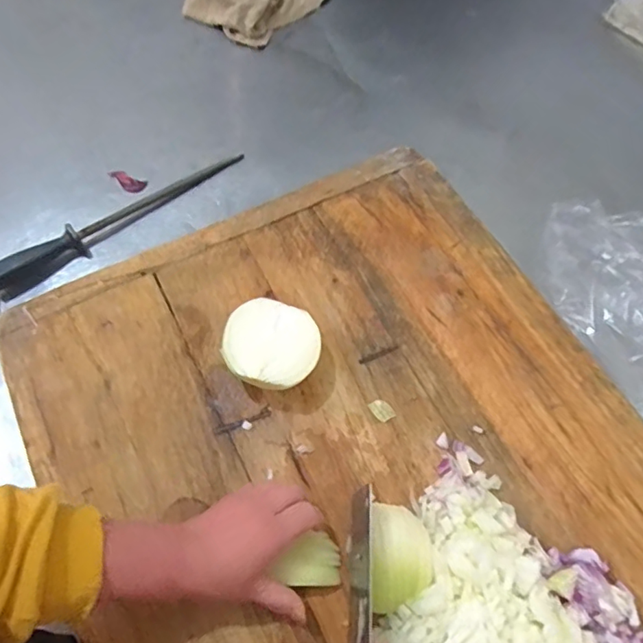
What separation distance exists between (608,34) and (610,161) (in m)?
0.25

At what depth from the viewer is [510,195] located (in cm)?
77.4

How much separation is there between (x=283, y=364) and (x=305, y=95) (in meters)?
0.54

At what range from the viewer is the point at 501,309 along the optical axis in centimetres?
59.9

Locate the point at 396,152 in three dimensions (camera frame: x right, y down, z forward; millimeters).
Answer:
(97, -221, 686)

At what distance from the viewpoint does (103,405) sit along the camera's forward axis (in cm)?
53.2

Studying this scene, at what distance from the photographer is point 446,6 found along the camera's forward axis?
91.0 centimetres

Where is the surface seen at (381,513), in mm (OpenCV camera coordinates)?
(52, 172, 476)

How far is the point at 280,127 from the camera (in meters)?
0.83

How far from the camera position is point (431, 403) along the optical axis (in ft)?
1.85

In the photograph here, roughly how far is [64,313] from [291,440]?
292 mm

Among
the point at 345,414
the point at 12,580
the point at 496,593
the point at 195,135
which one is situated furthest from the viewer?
the point at 195,135

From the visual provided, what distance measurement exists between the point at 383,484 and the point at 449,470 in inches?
2.62

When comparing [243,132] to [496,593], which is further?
[243,132]

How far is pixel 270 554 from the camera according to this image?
0.42 meters

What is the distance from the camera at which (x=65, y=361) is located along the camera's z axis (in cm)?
54.5

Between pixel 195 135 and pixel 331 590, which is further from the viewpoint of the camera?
pixel 195 135

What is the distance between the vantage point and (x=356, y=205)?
25.48 inches

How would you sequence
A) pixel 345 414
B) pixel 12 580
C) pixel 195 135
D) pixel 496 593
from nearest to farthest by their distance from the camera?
pixel 12 580, pixel 496 593, pixel 345 414, pixel 195 135

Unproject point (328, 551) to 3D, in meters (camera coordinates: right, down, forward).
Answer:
(0.005, 0.215, 0.494)

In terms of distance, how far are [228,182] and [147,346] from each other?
0.941 ft

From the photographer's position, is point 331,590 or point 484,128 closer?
point 331,590

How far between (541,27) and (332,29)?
13.81 inches
